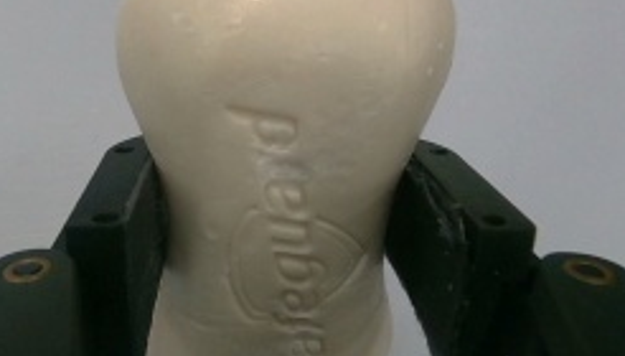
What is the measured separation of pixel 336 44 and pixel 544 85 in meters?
0.153

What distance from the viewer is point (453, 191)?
0.089m

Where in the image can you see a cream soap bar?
(288, 161)

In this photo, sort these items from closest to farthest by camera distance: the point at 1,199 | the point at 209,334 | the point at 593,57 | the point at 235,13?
the point at 235,13, the point at 209,334, the point at 1,199, the point at 593,57

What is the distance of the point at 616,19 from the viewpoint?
0.222m

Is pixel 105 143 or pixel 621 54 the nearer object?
pixel 105 143

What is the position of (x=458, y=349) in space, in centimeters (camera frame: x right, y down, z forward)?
(2.1, 2.6, 8.5)

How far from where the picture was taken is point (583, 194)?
0.658ft

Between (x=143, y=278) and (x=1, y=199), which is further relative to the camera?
(x=1, y=199)

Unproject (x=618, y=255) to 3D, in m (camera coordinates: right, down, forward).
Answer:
(0.101, 0.026, 0.198)

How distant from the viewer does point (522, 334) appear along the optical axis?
8.1cm

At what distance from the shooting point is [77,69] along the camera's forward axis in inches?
6.86

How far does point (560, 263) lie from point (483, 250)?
0.011m

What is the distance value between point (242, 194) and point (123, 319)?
0.026m

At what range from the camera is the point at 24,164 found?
16.4 cm

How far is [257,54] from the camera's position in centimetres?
7.6

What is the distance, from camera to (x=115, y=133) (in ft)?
0.564
